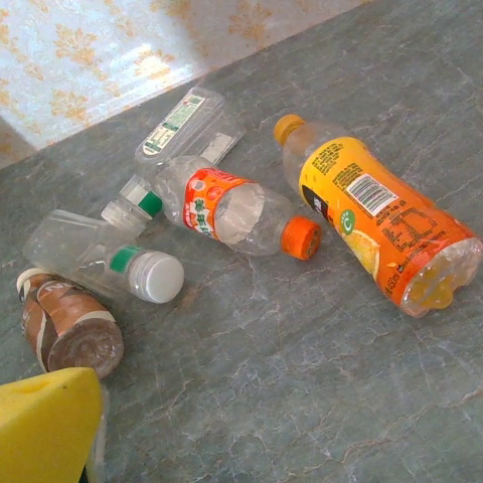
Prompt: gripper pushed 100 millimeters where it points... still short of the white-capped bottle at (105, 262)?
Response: yep

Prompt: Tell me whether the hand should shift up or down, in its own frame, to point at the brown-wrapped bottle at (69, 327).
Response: down

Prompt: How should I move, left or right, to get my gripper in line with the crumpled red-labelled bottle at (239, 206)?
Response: left

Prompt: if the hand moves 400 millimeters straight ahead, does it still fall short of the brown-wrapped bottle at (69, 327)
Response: nope

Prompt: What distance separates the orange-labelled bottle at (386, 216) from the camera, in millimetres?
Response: 232 millimeters

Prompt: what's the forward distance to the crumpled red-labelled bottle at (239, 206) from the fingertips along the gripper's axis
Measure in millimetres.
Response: 214 millimeters

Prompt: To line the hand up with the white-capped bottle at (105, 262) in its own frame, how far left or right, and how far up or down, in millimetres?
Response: 157 millimeters to the left, then 87 millimeters down

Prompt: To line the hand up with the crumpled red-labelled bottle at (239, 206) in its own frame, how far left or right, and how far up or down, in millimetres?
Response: 43 millimeters to the left, then 38 millimeters down

